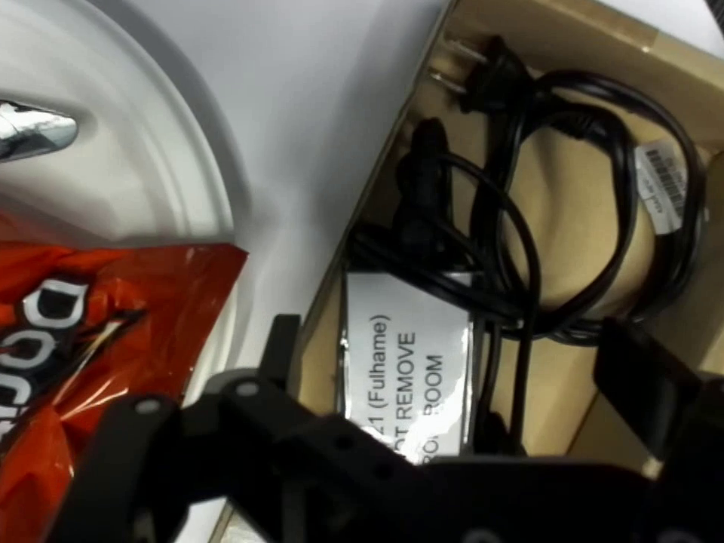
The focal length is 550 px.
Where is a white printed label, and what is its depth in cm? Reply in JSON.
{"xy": [408, 354], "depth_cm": 18.3}
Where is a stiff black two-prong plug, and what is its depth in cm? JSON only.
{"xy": [497, 80], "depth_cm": 19.4}
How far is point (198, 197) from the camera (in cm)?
19.6
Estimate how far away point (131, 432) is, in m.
0.100
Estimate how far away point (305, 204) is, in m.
0.217
